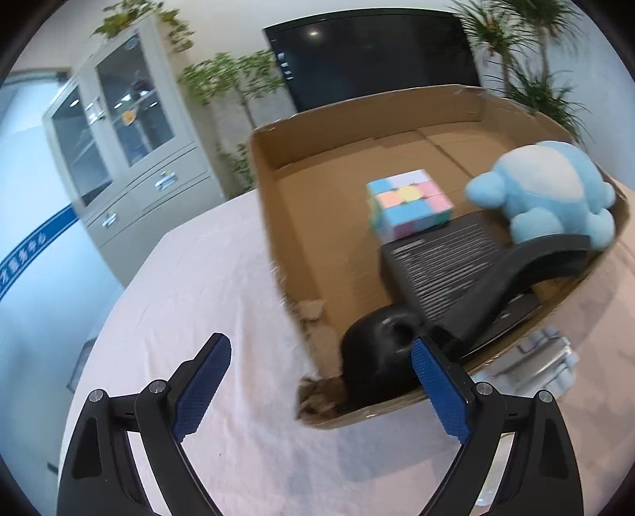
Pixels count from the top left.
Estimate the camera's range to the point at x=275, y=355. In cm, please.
Approximately 22.7 centimetres.

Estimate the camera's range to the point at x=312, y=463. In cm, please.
Approximately 13.5 centimetres.

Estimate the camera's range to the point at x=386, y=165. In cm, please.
Approximately 30.5 centimetres.

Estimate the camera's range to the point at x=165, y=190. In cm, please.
Approximately 84.0 centimetres.

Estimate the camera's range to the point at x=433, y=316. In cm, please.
Approximately 14.1 centimetres.

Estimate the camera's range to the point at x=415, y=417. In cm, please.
Approximately 14.1 centimetres.

